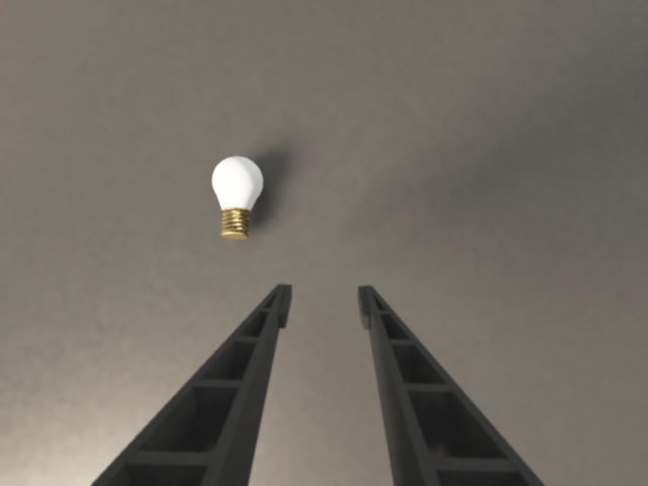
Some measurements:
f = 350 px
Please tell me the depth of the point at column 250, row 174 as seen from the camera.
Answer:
152mm
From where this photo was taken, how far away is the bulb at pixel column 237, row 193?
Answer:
151mm
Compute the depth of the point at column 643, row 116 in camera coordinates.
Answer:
170mm
